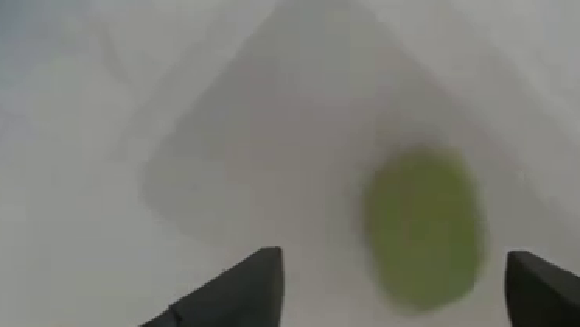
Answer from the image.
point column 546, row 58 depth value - 18.2 cm
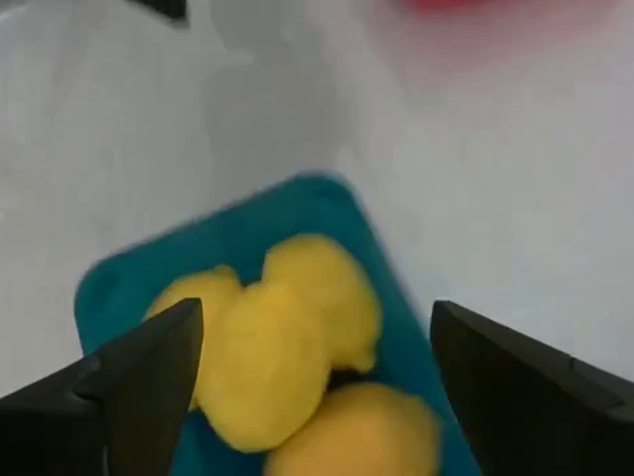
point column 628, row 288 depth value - 22.3 cm
